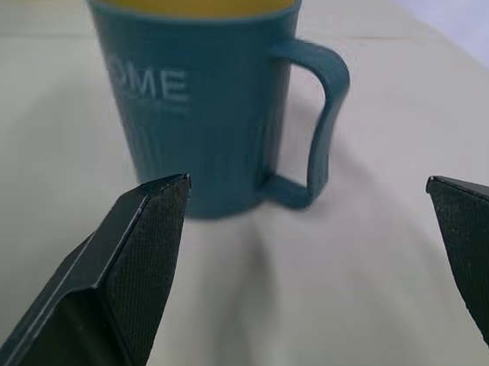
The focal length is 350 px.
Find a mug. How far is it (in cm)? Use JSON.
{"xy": [201, 81], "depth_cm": 11.2}
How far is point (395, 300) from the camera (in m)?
0.13
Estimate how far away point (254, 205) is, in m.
0.16
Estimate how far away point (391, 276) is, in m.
0.14
